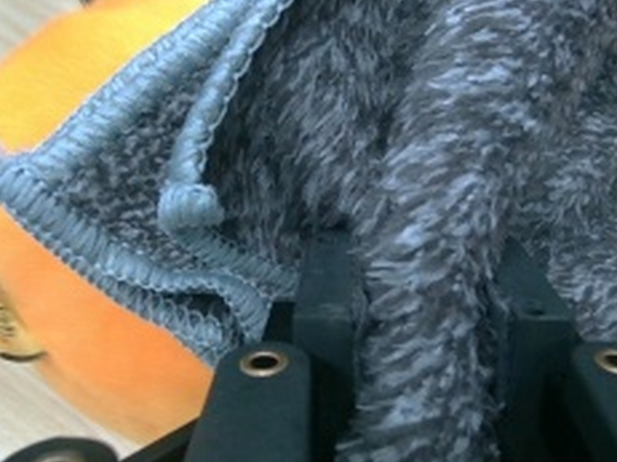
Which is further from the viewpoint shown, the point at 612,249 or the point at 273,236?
the point at 612,249

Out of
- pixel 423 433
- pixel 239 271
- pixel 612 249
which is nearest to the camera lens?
pixel 423 433

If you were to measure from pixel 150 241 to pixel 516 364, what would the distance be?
0.055m

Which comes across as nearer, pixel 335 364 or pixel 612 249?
pixel 335 364

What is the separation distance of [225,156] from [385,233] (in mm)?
27

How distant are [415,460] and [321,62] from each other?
61 mm

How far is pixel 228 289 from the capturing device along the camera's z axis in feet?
0.297

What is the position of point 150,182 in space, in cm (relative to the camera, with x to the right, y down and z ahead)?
(-2.3, -0.7, 8.7)

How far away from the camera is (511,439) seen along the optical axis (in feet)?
0.246

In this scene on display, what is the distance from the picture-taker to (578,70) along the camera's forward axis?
98 millimetres

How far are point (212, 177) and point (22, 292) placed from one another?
2.21 inches

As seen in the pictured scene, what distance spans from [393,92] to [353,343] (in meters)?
0.046

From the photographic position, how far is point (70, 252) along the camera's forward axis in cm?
8.5

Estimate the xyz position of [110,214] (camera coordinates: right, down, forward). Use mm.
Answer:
(-28, -2, 86)

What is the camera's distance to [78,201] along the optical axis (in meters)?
0.085

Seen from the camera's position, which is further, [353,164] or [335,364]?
[353,164]

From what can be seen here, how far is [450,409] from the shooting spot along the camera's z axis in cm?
7.2

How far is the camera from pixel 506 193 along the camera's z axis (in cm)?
8.5

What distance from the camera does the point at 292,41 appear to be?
92 mm

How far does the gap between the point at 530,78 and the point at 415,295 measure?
39mm

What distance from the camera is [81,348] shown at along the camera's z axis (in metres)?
0.121

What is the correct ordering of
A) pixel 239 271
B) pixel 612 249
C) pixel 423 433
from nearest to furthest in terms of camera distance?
pixel 423 433
pixel 239 271
pixel 612 249

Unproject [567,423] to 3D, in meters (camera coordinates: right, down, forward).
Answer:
(0.031, 0.023, 0.067)
